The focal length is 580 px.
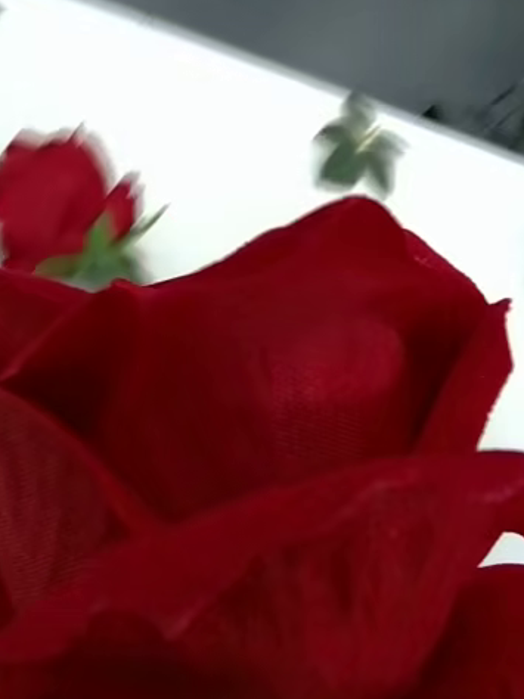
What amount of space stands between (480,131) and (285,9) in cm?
93.7

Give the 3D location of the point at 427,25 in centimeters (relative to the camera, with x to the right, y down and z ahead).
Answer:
(86.5, -169.9, 307.7)

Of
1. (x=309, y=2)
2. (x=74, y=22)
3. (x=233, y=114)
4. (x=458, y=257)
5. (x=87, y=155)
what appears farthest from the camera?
(x=309, y=2)

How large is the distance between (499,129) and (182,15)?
4.590 ft

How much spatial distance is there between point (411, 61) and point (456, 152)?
2.360 meters

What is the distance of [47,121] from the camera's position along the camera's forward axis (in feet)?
1.272

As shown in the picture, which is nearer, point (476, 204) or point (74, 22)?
point (74, 22)

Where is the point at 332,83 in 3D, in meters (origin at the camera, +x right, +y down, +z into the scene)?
(0.273, -1.031, 2.262)

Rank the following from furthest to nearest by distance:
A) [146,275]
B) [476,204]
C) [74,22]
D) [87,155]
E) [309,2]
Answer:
[309,2]
[476,204]
[74,22]
[146,275]
[87,155]

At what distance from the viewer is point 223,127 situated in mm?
492

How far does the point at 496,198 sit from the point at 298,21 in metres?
1.917

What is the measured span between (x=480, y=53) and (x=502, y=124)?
1.180 meters

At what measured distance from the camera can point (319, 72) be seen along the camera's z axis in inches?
88.26

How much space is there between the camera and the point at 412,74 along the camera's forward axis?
270.6cm

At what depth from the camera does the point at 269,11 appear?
221.5 centimetres

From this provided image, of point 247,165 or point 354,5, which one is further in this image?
point 354,5

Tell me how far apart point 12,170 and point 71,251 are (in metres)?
0.048

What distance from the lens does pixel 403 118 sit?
27.42 inches

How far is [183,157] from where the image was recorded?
0.449 m

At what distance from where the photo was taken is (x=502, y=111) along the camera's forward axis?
299.4 centimetres

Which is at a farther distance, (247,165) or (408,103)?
(408,103)

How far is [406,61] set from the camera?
8.979 feet

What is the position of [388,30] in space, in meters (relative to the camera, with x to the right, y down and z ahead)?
(0.601, -1.518, 2.783)
